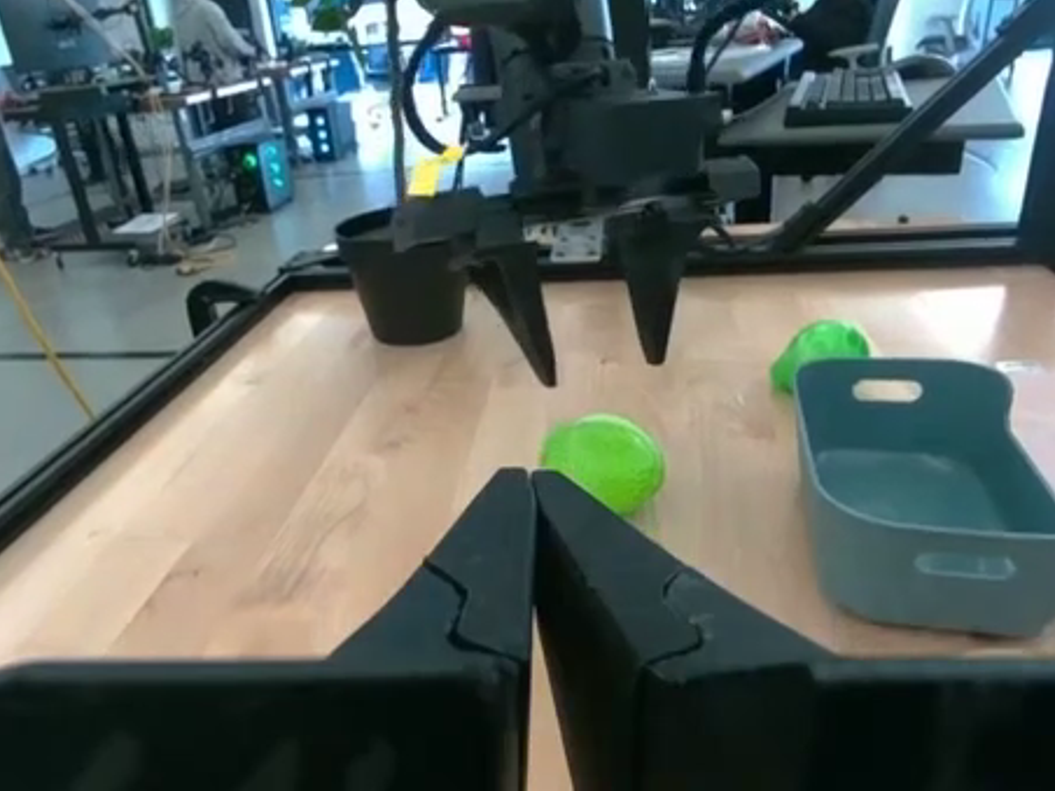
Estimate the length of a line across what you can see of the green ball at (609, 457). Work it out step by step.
Actual size ≈ 6.4 cm
Edge pixels: (560, 427), (657, 488)
Size in pixels = √((657 - 560)² + (488 - 427)²) = 115 px
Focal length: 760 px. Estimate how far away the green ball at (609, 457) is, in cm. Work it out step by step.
Distance from the camera = focal length · actual size / size in pixels = 760 · 6.4 / 115 = 42.3 cm
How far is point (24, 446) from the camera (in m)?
2.472
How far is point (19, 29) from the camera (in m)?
3.839
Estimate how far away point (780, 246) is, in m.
0.735
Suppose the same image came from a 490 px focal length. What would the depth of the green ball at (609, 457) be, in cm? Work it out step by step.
Distance from the camera = focal length · actual size / size in pixels = 490 · 6.4 / 115 = 27.3 cm
